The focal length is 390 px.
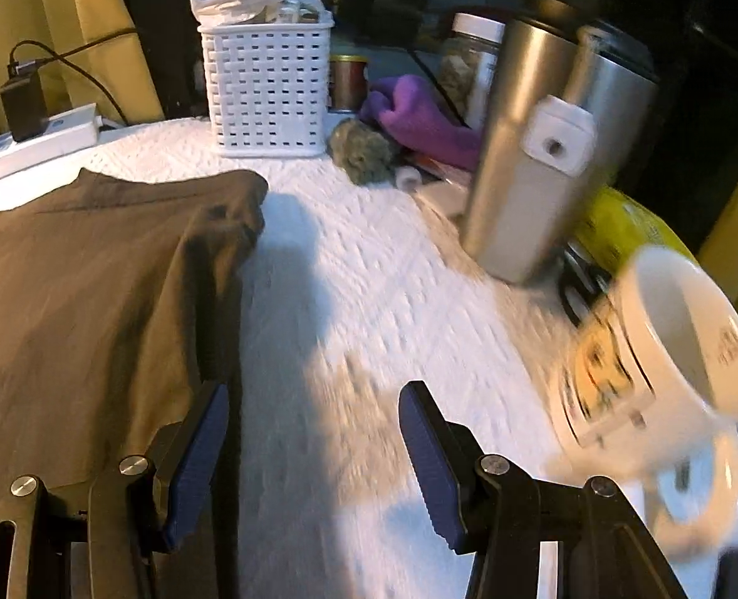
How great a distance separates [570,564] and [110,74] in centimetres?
45.5

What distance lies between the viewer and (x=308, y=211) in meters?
0.253

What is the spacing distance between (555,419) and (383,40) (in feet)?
1.743

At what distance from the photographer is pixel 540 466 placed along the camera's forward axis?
15.8 centimetres

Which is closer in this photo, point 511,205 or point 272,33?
point 511,205

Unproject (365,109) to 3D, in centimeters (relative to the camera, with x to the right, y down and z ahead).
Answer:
(0.1, -16.5, 30.8)

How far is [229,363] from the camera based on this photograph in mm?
164

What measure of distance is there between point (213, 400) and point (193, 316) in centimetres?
7.2

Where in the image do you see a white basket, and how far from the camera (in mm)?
(264,83), 246 mm

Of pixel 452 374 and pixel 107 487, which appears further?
pixel 452 374

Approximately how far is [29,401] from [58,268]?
0.098 meters

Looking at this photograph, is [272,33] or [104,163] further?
[104,163]

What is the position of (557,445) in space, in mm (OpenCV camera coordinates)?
(96, 71, 166)

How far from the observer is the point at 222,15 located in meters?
0.202

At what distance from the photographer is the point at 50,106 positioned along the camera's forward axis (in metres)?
0.284

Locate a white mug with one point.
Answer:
(655, 358)

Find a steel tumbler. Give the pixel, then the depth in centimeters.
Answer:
[504, 136], 16.9 centimeters

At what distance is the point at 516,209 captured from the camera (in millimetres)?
179

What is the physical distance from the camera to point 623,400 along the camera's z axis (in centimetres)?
12.8

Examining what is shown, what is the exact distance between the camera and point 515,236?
0.630 ft
